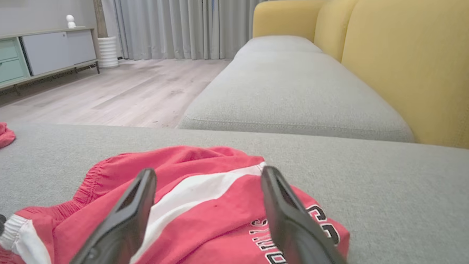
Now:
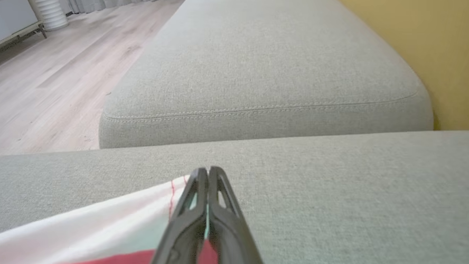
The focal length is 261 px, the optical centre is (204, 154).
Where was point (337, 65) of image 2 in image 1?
[351, 107]
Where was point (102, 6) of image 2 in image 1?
[149, 56]
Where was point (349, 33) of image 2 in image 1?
[361, 92]
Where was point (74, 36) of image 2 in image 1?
[123, 75]
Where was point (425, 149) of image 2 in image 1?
[399, 141]
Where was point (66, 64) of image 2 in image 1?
[117, 95]
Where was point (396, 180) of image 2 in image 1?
[381, 147]
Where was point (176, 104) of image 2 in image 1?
[240, 115]
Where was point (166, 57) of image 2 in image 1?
[230, 89]
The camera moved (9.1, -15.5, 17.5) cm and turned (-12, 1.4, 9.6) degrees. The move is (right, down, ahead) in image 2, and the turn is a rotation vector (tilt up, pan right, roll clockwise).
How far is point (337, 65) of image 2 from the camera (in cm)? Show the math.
In image 1: (351, 107)
Lens distortion: small
With the camera's turn undone = (351, 107) rotated by (12, -1.4, -9.6) degrees = (338, 23)
Shift in y = 23 - 65 = -42 px
Pixels from centre = 23 - 154 = -131 px
Depth = (focal length * move down - pixels from centre * move ahead) / shift = (261 * (-15.5) - (-131) * 17.5) / (-42) = (-4045.5 - (-2292.5)) / (-42) = -1753 / (-42) = 41.7 cm
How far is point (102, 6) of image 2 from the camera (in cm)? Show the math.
In image 1: (149, 56)
Lens distortion: small
With the camera's turn undone = (149, 56) rotated by (12, -1.4, -9.6) degrees = (114, 0)
Shift in x = 114 - 102 = 12 px
Pixels from centre = 114 - 204 = -90 px
Depth = (focal length * move right - pixels from centre * move ahead) / shift = (261 * 9.1 - (-90) * 17.5) / 12 = (2375.1 - (-1575)) / 12 = 3950.1 / 12 = 329.2 cm
